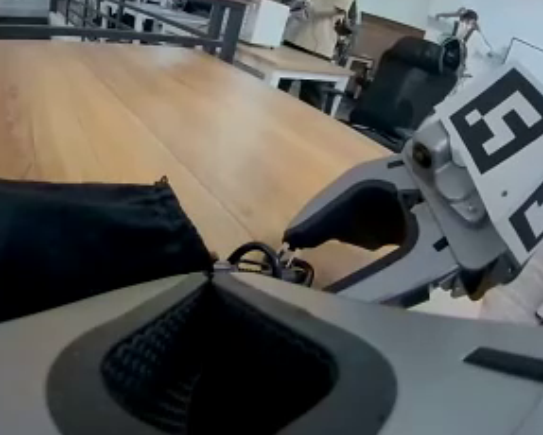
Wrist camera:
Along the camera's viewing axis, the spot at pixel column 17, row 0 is three thousand one hundred eight millimetres out.
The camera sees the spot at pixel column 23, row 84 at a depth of three hundred nineteen millimetres.
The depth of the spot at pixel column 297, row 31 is one thousand eight hundred forty-four millimetres.
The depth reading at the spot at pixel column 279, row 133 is four hundred ninety-one millimetres.
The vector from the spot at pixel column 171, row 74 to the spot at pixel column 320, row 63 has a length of one thousand three hundred thirty-one millimetres.
